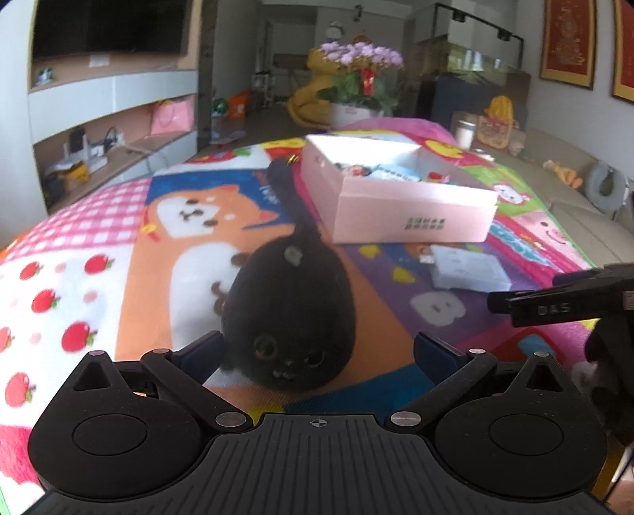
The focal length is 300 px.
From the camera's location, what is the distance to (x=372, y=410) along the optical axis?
0.494 ft

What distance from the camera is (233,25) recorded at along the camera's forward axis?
3024mm

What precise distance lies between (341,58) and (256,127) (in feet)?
7.90

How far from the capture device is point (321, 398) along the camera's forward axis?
0.15 m

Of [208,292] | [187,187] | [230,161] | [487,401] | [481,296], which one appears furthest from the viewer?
[230,161]

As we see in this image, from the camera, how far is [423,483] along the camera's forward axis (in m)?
0.04

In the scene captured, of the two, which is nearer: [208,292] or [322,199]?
[208,292]

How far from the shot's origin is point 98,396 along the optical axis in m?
0.06

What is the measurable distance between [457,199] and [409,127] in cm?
70.8

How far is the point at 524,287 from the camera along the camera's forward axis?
0.866 feet

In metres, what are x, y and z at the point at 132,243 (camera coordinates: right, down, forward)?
(-0.187, -0.018, 0.258)

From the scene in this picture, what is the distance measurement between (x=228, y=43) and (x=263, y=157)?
156.08 inches

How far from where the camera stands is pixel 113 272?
0.22 m

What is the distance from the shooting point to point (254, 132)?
2976mm

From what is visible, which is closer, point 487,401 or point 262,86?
point 487,401

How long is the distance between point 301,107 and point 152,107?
45.28 inches

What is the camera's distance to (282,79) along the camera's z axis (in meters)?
4.93

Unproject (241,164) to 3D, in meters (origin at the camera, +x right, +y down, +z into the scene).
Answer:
(-0.126, -0.160, 0.461)

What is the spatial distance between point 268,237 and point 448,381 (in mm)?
242

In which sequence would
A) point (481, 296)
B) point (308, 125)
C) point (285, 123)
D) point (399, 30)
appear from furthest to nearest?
point (399, 30) → point (285, 123) → point (308, 125) → point (481, 296)

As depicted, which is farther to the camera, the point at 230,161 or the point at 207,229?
the point at 230,161

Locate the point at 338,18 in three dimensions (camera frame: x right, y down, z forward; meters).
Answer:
(0.385, -4.606, 4.194)

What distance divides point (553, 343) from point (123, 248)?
0.42 metres
